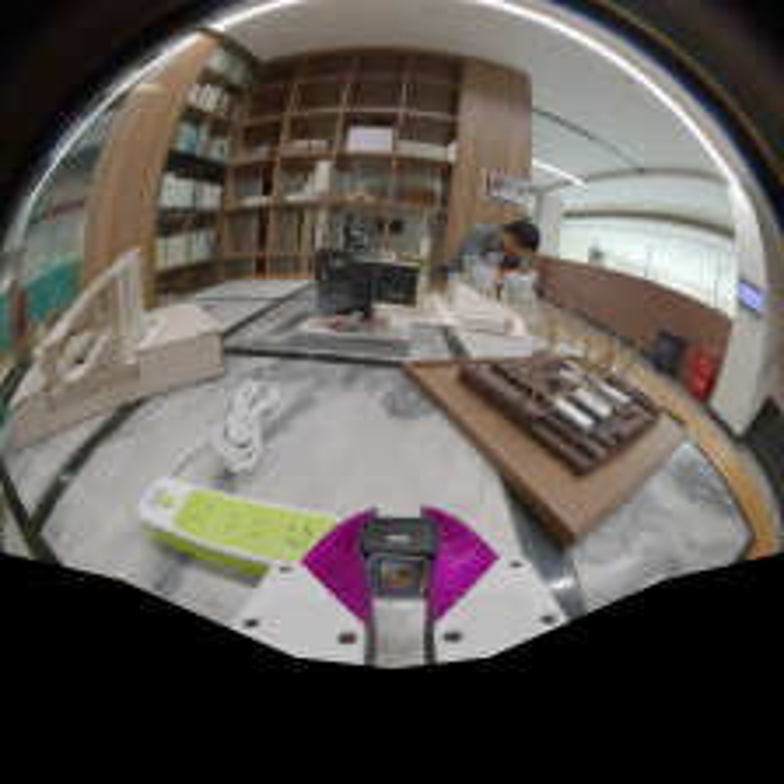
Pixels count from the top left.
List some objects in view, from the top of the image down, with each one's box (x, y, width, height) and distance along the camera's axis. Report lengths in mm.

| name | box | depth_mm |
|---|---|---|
| white box | [346, 126, 50, 28] | 2051 |
| white box | [399, 140, 49, 21] | 2782 |
| black computer monitor | [315, 248, 59, 67] | 802 |
| white box | [7, 304, 217, 144] | 429 |
| brown architectural model | [458, 350, 204, 126] | 399 |
| green power strip | [140, 476, 200, 98] | 203 |

